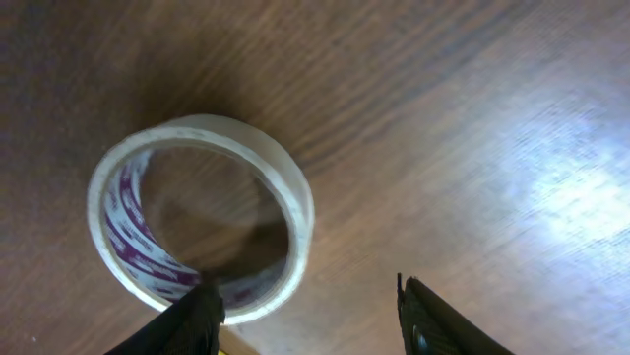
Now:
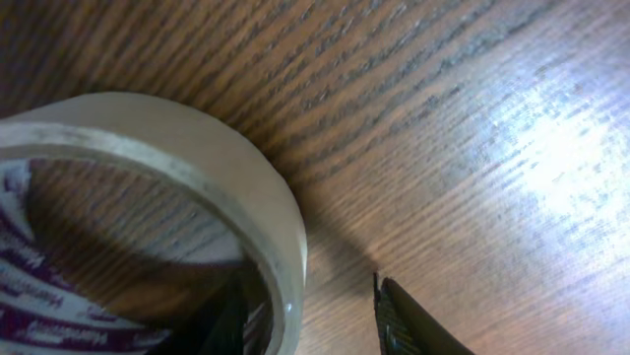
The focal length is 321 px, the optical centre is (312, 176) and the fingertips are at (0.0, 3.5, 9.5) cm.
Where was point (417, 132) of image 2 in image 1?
[380, 143]
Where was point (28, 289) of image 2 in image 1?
[135, 236]
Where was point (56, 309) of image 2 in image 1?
[149, 252]
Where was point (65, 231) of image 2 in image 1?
[160, 201]
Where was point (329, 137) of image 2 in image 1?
[327, 144]
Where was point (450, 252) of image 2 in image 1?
[407, 223]
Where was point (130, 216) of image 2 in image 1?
[202, 191]
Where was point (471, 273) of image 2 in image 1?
[423, 240]
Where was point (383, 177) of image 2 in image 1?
[361, 170]
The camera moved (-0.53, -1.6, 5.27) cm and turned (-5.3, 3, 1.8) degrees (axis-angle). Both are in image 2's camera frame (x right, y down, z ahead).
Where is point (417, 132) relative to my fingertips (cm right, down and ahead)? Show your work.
Same point in image 1: (380, 143)
Lens distortion: small
With the camera's turn undone = (380, 143) rotated by (5.3, -3, -1.8) degrees = (362, 111)
Disparity in x = 362 − 417 = -55 px
Pixels from centre = 362 − 312 = 50 px
Depth = (focal length × move right − pixels from centre × move ahead) / disparity = (321 × (-0.53) − 50 × 5.27) / (-55) = (-170.13 − 263.5) / (-55) = -433.63 / (-55) = 7.9 cm
Right of the camera = (x − centre x) × depth / focal length = (417 − 312) × 7.9 / 321 = 2.6 cm
Down from the camera = (y − centre y) × depth / focal length = (132 − 176) × 7.9 / 321 = -1.1 cm
From the fingertips = (right, down, depth) − fingertips = (2.6, -1.1, 7.9) − (0.0, 3.5, 9.5) = (2.6, -4.6, -1.6) cm
Between the fingers? no
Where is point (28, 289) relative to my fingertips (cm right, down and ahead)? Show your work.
Same point in image 1: (135, 236)
Lens distortion: small
With the camera's turn undone = (135, 236) rotated by (5.3, -3, -1.8) degrees = (117, 213)
Disparity in x = 117 − 28 = 89 px
Pixels from centre = 117 − 312 = -195 px
Depth = (focal length × move right − pixels from centre × move ahead) / disparity = (321 × (-0.53) − (-195) × 5.27) / 89 = (-170.13 − (-1027.65)) / 89 = 857.52 / 89 = 9.6 cm
Right of the camera ≈ -8.6 cm
Down from the camera ≈ 3.4 cm
From the fingertips = (right, down, depth) − fingertips = (-8.6, 3.4, 9.6) − (0.0, 3.5, 9.5) = (-8.6, -0.1, 0.1) cm
Between the fingers? no
